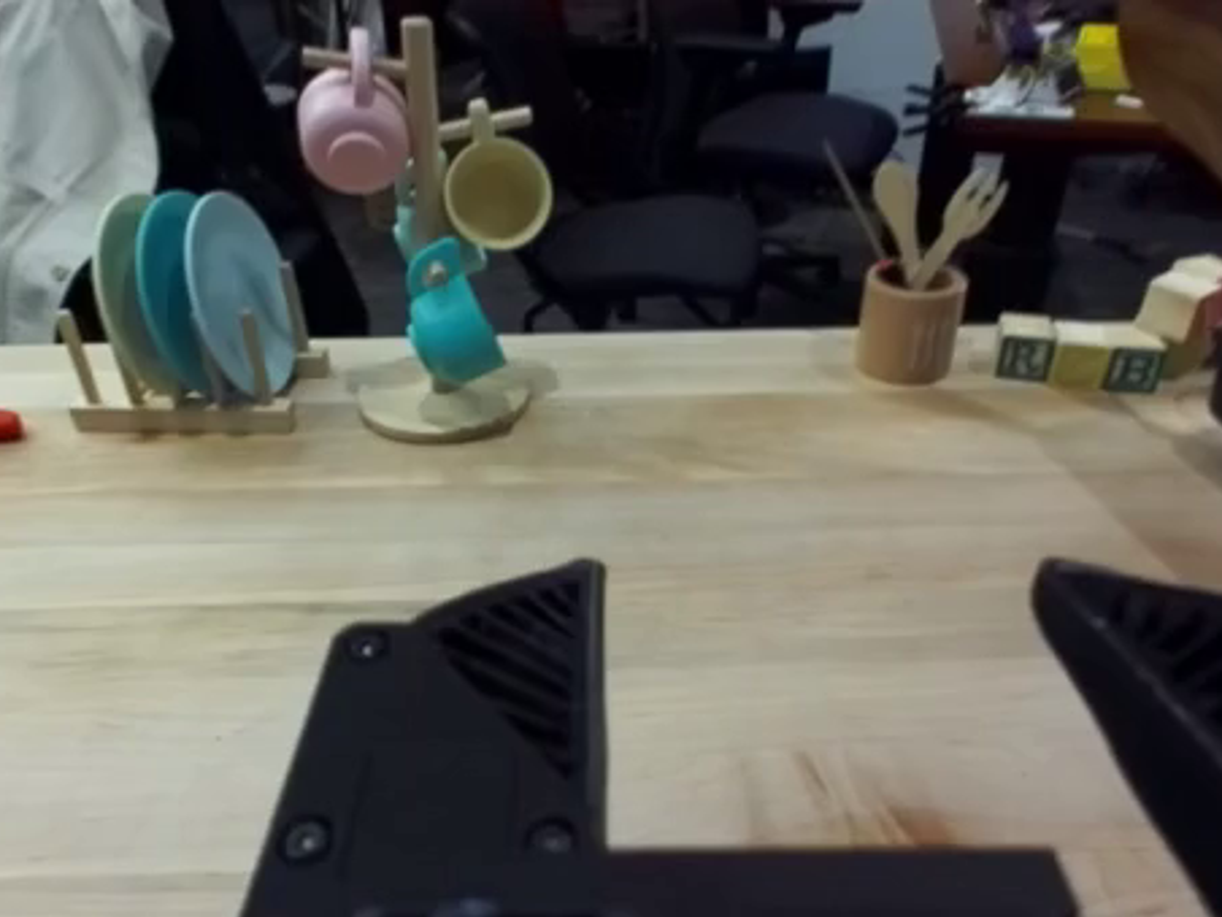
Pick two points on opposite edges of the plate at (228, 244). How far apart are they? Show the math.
Actual size ≈ 11.2 cm
Edge pixels: (222, 194), (253, 392)
Size in pixels = √((253 − 222)² + (392 − 194)²) = 200 px
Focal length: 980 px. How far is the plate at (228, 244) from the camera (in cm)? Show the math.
Distance from the camera = focal length × actual size / size in pixels = 980 × 11.2 / 200 = 54.9 cm
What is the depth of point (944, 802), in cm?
35.5
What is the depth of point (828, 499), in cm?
50.9
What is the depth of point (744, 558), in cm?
47.0
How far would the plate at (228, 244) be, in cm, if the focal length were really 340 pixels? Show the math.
Distance from the camera = focal length × actual size / size in pixels = 340 × 11.2 / 200 = 19.0 cm
